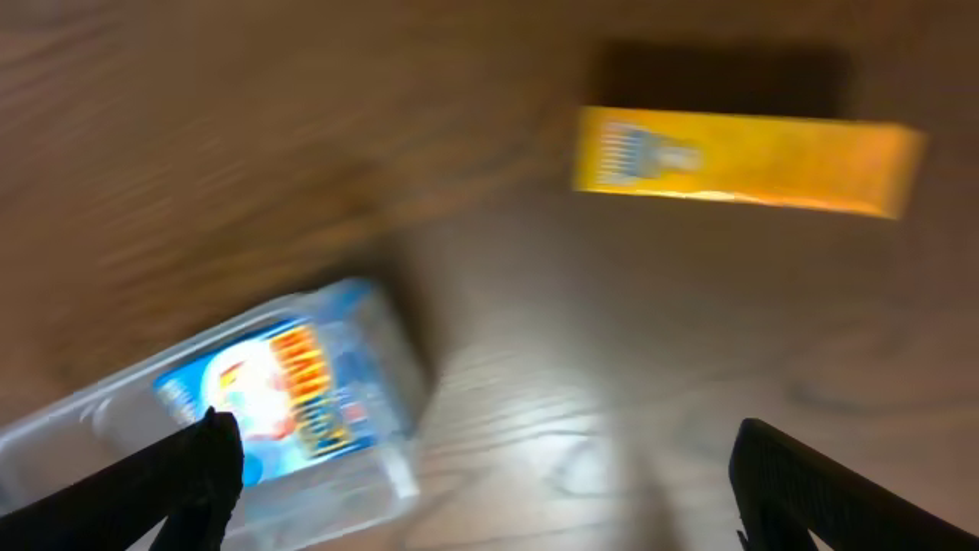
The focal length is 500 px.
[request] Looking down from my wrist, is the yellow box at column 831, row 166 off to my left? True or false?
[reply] false
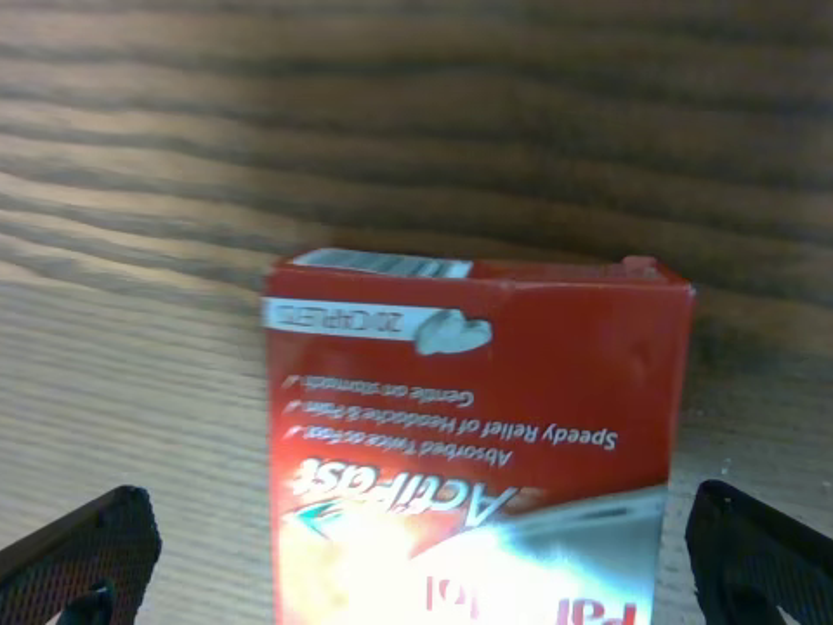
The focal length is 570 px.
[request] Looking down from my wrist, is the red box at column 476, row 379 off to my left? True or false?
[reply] false
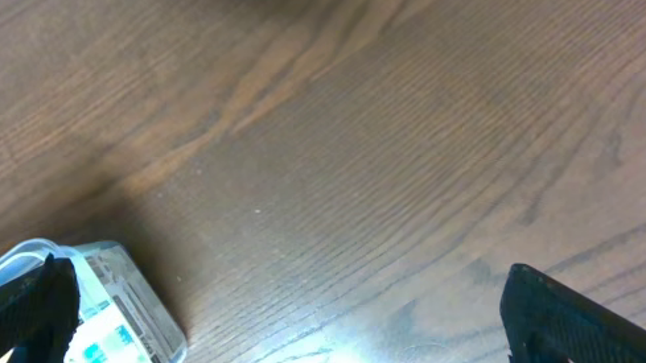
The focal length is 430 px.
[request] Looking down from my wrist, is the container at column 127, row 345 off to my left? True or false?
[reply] true
